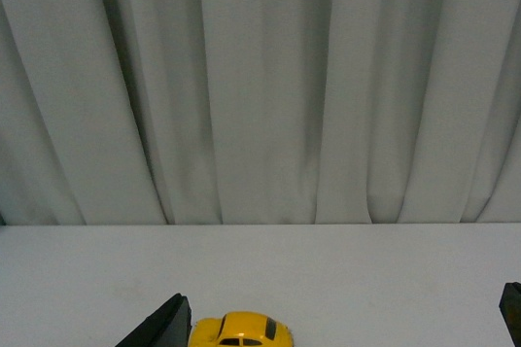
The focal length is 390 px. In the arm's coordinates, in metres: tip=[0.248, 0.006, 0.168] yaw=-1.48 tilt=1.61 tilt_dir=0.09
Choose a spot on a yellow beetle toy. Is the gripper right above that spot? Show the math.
Yellow beetle toy: pixel (242, 339)
Where the gripper would land: below the picture
Error right in the picture ≈ -0.060 m
Error up in the picture ≈ 0.166 m
Picture right, in the arm's axes = (cos(yaw), sin(yaw)) = (cos(-1.48), sin(-1.48)) = (0.091, -0.996)
Picture up, in the arm's axes = (-sin(yaw), cos(yaw)) = (0.996, 0.091)
Move = error right × picture right + error up × picture up = -0.060 × (0.091, -0.996) + 0.166 × (0.996, 0.091) = (0.160, 0.075) m
New position = tip + move = (0.248, 0.006) + (0.160, 0.075) = (0.408, 0.081) m
Length of the move = √(0.160² + 0.075²) = 0.177 m
Lined up (within 0.02 m)? 0.177 ≥ 0.02, so no
